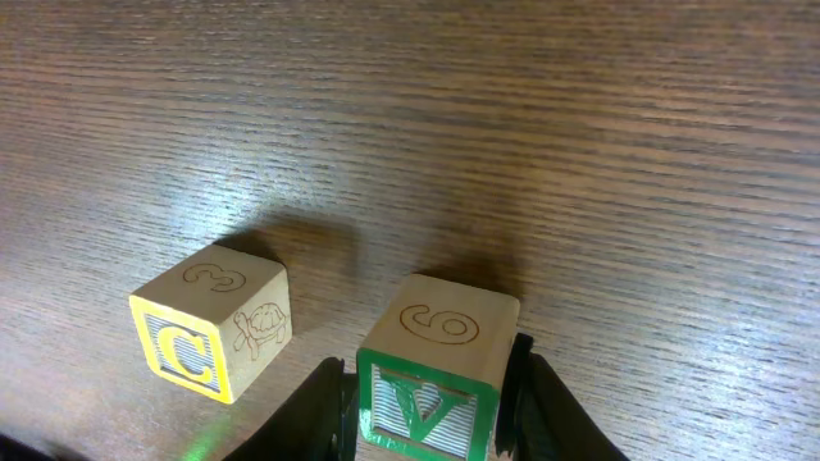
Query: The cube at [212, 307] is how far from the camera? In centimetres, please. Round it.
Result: Around 11 cm
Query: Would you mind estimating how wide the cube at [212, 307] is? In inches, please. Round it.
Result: Around 2 in
